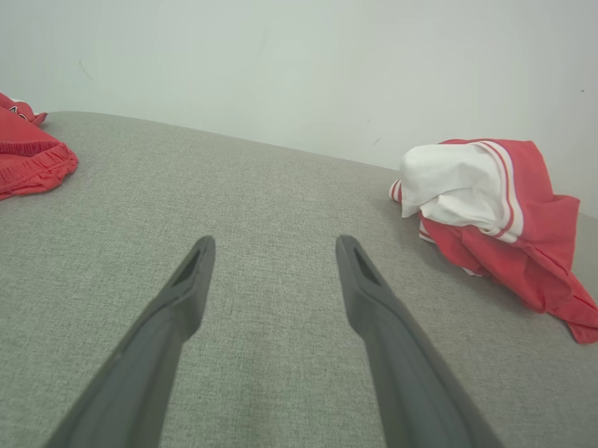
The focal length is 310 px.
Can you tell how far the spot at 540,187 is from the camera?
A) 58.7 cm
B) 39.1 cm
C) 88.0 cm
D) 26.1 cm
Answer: D
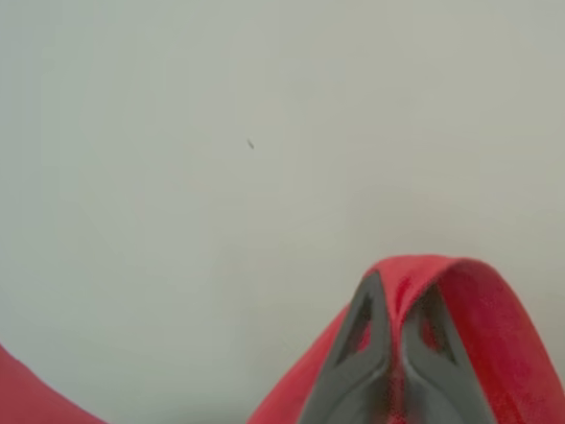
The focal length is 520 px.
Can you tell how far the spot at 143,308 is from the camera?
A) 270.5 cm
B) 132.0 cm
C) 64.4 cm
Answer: C
